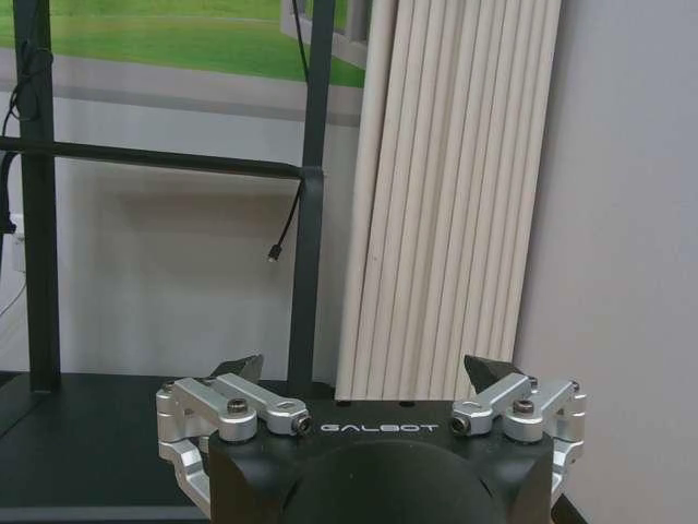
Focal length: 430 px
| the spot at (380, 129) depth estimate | 84.5cm |
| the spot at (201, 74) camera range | 92.4cm |
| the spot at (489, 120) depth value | 84.4cm |
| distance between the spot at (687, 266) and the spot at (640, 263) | 7.7cm |
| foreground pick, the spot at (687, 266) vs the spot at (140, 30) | the spot at (687, 266) |
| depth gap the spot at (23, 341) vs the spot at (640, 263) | 35.9cm |
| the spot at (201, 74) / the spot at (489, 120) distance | 61.7cm |
